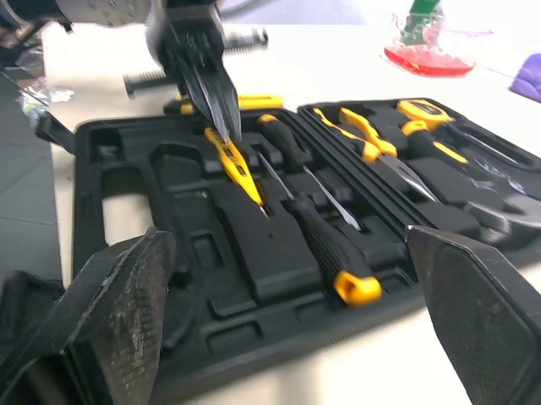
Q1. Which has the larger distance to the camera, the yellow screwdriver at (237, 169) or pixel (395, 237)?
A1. The yellow screwdriver at (237, 169), I'd say.

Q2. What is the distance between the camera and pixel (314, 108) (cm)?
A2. I'd say 33.9 centimetres.

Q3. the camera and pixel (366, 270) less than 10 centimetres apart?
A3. no

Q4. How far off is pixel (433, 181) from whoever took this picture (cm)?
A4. 25.7 centimetres.

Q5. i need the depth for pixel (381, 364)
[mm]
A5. Roughly 163 millimetres.

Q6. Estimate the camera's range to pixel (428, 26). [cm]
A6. The depth is 59.7 centimetres.

